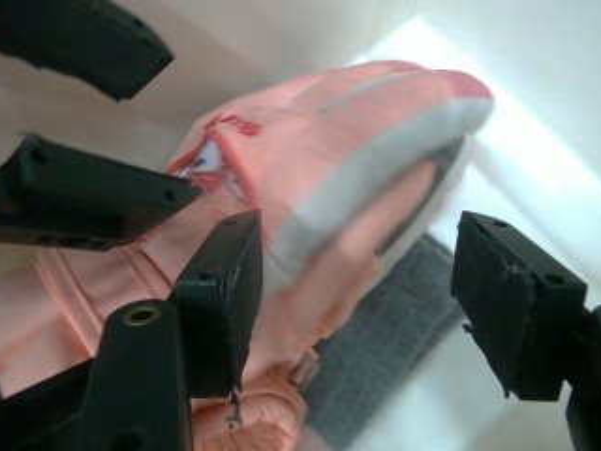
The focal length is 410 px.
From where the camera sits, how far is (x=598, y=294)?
0.20 meters

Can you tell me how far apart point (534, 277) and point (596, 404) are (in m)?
0.02

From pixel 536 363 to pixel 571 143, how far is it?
192 mm

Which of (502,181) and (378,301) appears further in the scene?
(502,181)

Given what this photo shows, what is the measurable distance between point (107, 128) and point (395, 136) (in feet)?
0.43

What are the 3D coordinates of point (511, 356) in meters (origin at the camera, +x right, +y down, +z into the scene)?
(0.038, 0.024, 0.072)

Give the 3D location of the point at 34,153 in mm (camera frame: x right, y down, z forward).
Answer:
(-41, -11, 65)

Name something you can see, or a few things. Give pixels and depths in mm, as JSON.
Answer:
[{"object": "glove", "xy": [363, 177], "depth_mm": 96}]

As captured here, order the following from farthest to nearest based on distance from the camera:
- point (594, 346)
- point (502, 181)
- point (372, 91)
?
1. point (502, 181)
2. point (372, 91)
3. point (594, 346)

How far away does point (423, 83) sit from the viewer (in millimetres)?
116

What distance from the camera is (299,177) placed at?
0.313 ft

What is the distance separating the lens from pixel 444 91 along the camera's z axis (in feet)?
0.38

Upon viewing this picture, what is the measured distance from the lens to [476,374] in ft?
0.63

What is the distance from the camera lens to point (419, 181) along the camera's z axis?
0.12 m

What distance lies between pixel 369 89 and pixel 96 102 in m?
0.11

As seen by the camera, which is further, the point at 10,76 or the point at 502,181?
the point at 502,181

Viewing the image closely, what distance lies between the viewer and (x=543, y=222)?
0.21 m

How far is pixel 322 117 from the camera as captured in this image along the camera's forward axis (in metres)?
0.10
